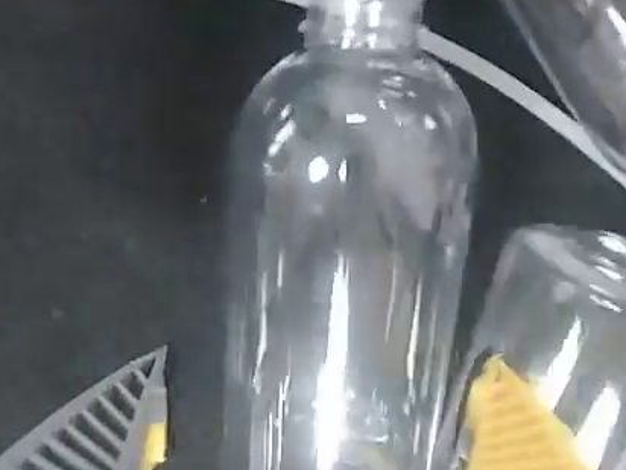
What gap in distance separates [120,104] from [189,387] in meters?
0.066

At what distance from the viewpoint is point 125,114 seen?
0.140 metres

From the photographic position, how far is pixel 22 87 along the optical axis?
5.42 inches

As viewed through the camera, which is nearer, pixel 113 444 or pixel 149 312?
pixel 113 444

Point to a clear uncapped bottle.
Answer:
(347,295)

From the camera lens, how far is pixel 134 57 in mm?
136

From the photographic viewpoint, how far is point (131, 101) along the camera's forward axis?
0.139 metres

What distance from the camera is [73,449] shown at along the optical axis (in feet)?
0.323

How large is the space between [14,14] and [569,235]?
12.1cm

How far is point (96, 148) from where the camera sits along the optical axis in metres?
0.142

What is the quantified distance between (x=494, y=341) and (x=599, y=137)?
0.047 m

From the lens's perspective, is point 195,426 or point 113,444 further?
point 195,426

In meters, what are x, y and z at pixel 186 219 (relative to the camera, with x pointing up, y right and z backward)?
(0.003, -0.027, -0.146)

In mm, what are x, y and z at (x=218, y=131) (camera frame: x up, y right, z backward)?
(21, -19, -141)

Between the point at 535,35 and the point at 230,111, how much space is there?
0.193 ft

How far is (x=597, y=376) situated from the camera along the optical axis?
158 mm

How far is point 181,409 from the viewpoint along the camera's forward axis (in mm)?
161

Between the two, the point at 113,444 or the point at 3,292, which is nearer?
the point at 113,444
